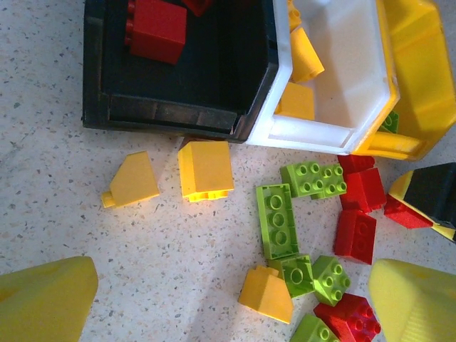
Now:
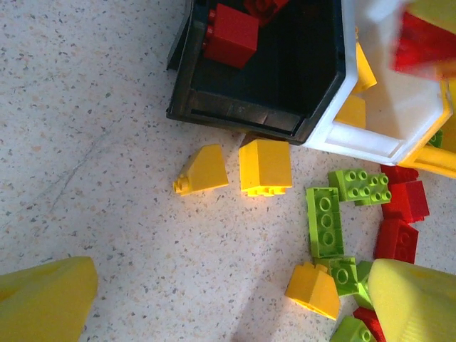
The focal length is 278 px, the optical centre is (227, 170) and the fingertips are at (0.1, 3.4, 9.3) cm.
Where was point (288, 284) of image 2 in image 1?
[241, 290]
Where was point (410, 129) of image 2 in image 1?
[360, 116]
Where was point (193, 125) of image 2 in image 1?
[123, 131]
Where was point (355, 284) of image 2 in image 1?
[310, 282]
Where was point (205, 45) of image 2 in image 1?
[129, 40]
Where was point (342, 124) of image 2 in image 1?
[284, 117]
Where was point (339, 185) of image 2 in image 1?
[291, 181]
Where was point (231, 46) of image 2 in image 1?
[157, 41]
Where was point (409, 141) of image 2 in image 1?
[359, 129]
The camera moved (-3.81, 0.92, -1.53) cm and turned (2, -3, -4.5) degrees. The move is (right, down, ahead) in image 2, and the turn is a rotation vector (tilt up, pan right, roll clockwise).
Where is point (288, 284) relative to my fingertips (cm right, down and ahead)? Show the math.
Match in image 1: (241, 290)
Lens distortion: small
With the camera's turn undone = (241, 290) rotated by (-2, 3, 4.5) degrees = (246, 303)
Disparity in x = 246 - 288 = -42 px
Pixels from centre = 246 - 227 = 19 px
Depth = (focal length * move right - pixels from centre * move ahead) / disparity = (278 * (-3.81) - 19 * (-1.53)) / (-42) = (-1059.18 - (-29.07)) / (-42) = -1030.11 / (-42) = 24.5 cm
Right of the camera = (x - centre x) * depth / focal length = (288 - 227) * 24.5 / 278 = 5.4 cm
Down from the camera = (y - centre y) * depth / focal length = (284 - 170) * 24.5 / 278 = 10.0 cm
Offset = (right, down, depth) - fingertips = (5.4, 10.0, 24.5) - (0.1, 3.4, 9.3) = (5.3, 6.6, 15.2) cm
Between the fingers? no
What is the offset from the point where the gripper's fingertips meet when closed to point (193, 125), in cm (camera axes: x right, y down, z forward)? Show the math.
Match in image 1: (123, 131)
Lens distortion: small
With the camera's turn undone = (123, 131) rotated by (-2, 3, 4.5) degrees = (143, 134)
Disparity in x = 143 - 193 = -50 px
Pixels from centre = 143 - 227 = -84 px
Depth = (focal length * move right - pixels from centre * move ahead) / disparity = (278 * (-3.81) - (-84) * (-1.53)) / (-50) = (-1059.18 - 128.52) / (-50) = -1187.7 / (-50) = 23.8 cm
Right of the camera = (x - centre x) * depth / focal length = (193 - 227) * 23.8 / 278 = -2.9 cm
Down from the camera = (y - centre y) * depth / focal length = (125 - 170) * 23.8 / 278 = -3.9 cm
Offset = (right, down, depth) - fingertips = (-2.9, -3.9, 23.8) - (0.1, 3.4, 9.3) = (-3.0, -7.3, 14.5) cm
Between the fingers? no
